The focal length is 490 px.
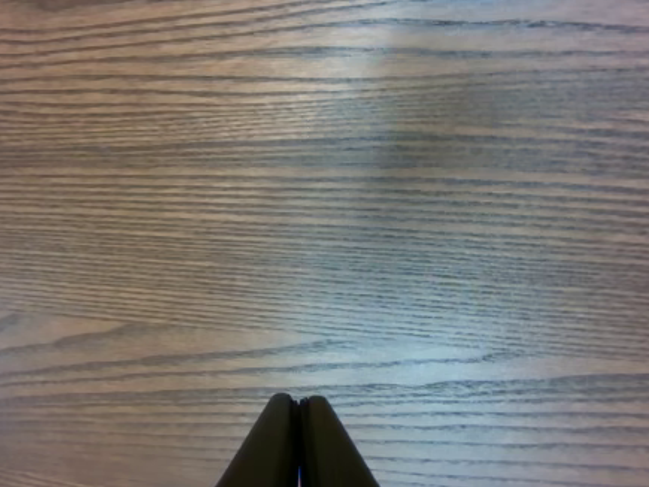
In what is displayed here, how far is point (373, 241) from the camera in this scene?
0.202 meters

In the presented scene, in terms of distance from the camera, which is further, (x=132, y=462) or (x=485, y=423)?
(x=132, y=462)

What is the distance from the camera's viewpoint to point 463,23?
169mm

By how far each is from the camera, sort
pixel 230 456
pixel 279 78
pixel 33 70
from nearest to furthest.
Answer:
pixel 279 78, pixel 33 70, pixel 230 456

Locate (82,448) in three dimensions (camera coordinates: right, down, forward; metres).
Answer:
(-0.148, 0.126, 0.286)

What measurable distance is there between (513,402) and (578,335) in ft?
0.134

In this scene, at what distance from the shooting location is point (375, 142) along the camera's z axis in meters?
0.188

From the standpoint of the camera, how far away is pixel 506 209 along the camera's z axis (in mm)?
187

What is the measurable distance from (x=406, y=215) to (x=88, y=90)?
0.482 ft

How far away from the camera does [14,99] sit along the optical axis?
0.214 metres

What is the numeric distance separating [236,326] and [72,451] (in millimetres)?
156

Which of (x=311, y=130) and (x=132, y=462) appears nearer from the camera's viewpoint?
(x=311, y=130)

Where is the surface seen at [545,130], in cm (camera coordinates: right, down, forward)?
(7.8, -4.0, 17.5)

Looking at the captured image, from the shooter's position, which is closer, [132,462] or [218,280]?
[218,280]

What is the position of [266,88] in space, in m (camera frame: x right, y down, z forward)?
(-0.023, -0.061, 0.190)

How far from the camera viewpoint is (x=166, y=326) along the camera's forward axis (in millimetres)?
240

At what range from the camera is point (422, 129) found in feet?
0.601

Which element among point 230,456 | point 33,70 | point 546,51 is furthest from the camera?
point 230,456

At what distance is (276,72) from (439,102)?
6.3cm

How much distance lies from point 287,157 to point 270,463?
0.485 ft

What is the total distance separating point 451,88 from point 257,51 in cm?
7.4

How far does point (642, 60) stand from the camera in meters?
0.162

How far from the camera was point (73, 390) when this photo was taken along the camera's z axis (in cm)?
27.0
